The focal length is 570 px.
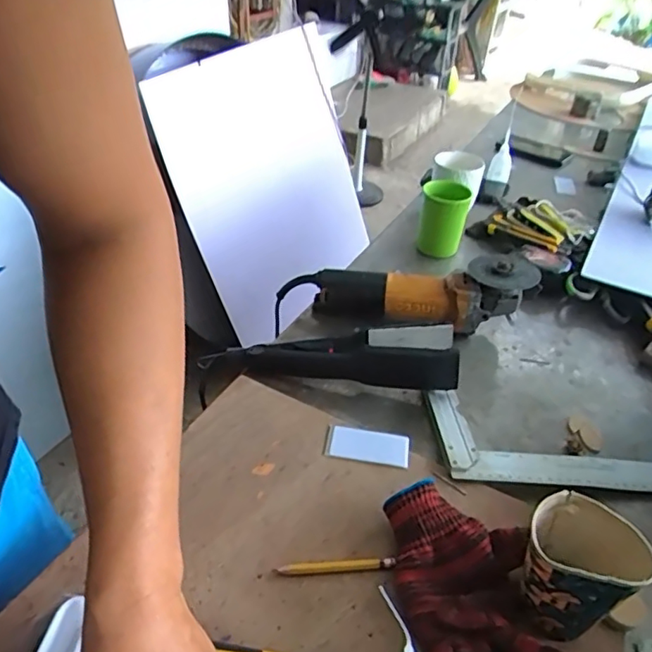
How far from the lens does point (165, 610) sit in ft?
1.031

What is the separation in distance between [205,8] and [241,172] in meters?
0.540

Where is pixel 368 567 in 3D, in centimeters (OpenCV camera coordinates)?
(3.5, 20.1, 47.1)

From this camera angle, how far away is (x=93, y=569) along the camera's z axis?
31.2 cm

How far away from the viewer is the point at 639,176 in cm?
100.6

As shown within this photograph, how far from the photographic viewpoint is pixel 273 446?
55.9 centimetres

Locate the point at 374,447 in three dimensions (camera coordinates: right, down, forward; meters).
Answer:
(0.049, 0.122, 0.571)

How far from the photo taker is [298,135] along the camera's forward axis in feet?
6.373

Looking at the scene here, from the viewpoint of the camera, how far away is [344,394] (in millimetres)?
658

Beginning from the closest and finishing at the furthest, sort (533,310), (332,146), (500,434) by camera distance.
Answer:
(500,434) → (533,310) → (332,146)

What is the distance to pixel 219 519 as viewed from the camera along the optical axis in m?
0.502

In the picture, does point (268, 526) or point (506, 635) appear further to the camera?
point (268, 526)

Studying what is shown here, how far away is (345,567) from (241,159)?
175.0cm

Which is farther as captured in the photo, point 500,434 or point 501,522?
point 500,434

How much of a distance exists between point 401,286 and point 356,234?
1326 mm

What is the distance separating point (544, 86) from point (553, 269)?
3.187ft

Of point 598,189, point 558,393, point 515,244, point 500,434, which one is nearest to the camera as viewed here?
point 500,434

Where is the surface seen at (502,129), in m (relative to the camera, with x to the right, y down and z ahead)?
(0.374, -0.416, 1.202)

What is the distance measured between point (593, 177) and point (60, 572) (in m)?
1.092

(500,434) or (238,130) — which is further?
(238,130)

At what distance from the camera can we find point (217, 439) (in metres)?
0.570

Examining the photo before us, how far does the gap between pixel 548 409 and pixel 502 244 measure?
344 millimetres

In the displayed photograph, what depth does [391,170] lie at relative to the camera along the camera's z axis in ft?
8.593
